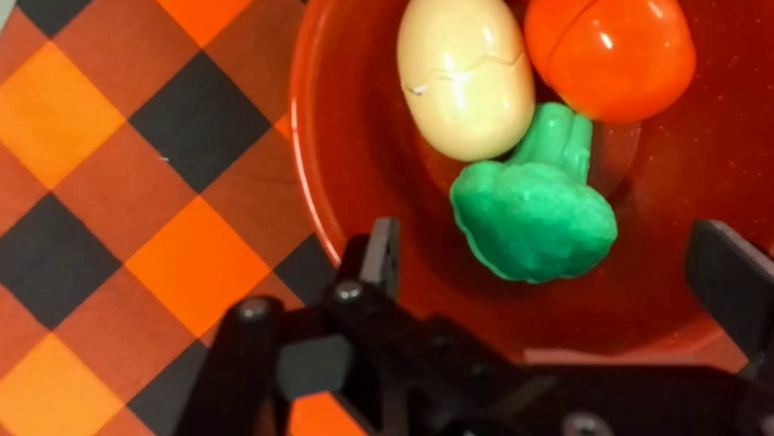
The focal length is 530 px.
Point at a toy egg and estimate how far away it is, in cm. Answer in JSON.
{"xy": [466, 69], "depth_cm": 16.7}
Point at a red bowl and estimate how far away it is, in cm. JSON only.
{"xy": [749, 120], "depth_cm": 17.4}
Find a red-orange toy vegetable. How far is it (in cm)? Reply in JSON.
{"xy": [616, 41], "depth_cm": 15.7}
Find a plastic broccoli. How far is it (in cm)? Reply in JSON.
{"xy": [534, 224], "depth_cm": 16.6}
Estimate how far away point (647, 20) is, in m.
0.155
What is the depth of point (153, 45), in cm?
21.2
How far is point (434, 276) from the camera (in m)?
0.189
